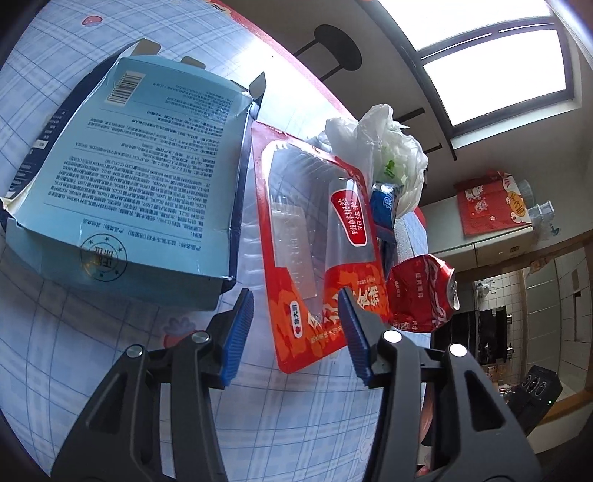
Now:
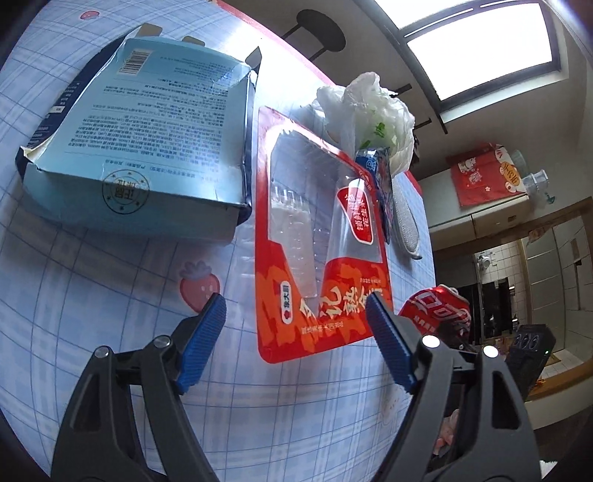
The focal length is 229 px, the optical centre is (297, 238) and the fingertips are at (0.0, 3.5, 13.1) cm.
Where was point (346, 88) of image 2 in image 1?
[359, 123]
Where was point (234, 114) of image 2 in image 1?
[226, 160]
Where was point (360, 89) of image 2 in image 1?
[374, 124]
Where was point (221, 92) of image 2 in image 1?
[215, 130]
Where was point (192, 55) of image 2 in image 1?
[188, 81]
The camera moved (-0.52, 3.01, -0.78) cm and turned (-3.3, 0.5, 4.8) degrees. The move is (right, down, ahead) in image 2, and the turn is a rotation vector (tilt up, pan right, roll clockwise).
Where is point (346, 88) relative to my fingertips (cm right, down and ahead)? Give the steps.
Match in image 1: (359, 123)
Lens distortion: too large to triangulate
Estimated depth ≈ 21.2 cm
Right of the camera ≈ 5.6 cm
Down from the camera ≈ -16.8 cm
Offset = (right, down, depth) − fingertips = (5.6, -16.8, 21.2) − (0.0, 3.5, 13.1) = (5.6, -20.3, 8.1) cm
Would the fingertips close on that exact spot? no
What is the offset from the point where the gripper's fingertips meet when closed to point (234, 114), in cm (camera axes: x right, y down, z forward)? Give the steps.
Match in image 1: (226, 160)
Lens distortion: too large to triangulate
Estimated depth ≈ 12.2 cm
Right of the camera ≈ -3.9 cm
Down from the camera ≈ -7.7 cm
Offset = (right, down, depth) − fingertips = (-3.9, -7.7, 12.2) − (0.0, 3.5, 13.1) = (-3.9, -11.2, -0.9) cm
Would the fingertips close on that exact spot? no
